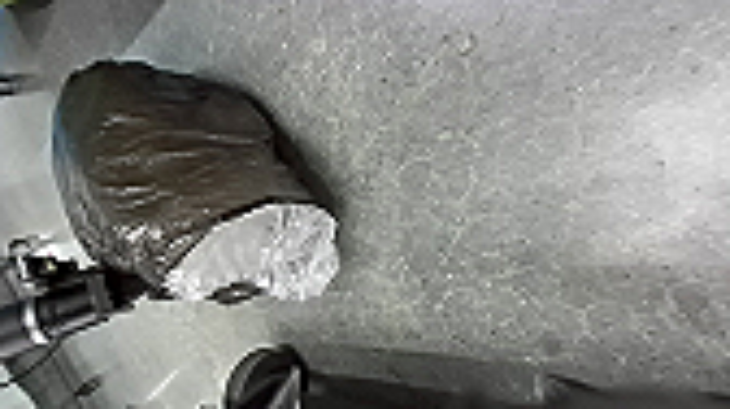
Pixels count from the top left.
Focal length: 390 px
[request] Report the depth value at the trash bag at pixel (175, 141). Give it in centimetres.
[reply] Roughly 39.2cm from the viewpoint.
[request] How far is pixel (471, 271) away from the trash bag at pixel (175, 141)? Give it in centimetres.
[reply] 33.0cm
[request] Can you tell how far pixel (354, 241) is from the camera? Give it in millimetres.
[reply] Approximately 496mm.
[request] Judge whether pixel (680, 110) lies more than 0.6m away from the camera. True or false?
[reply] False
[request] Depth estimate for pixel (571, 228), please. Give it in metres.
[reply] Its depth is about 0.339m.
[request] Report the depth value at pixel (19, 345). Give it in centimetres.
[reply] 44.9cm or so.
